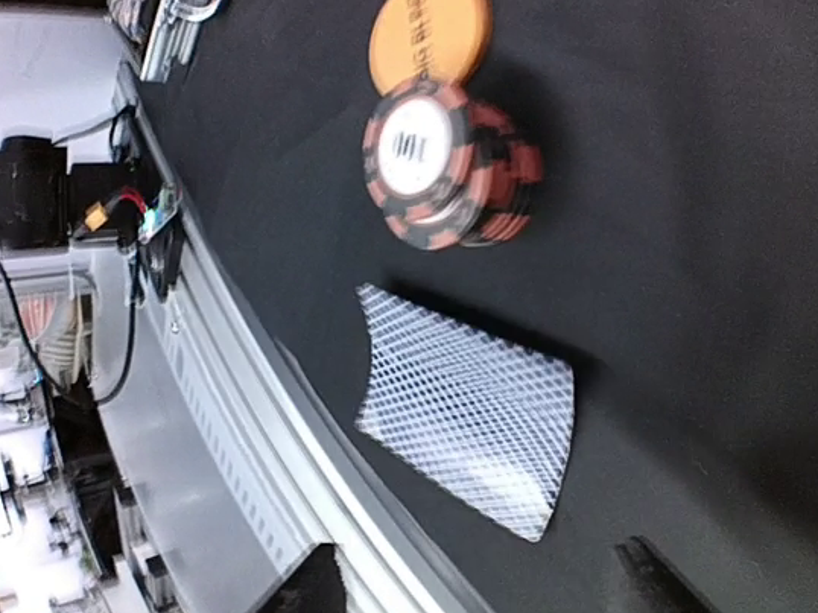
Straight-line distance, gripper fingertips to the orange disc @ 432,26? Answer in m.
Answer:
0.155
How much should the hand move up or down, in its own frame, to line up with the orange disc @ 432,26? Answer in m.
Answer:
0.103 up
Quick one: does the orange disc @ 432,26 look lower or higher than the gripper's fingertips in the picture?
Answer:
higher
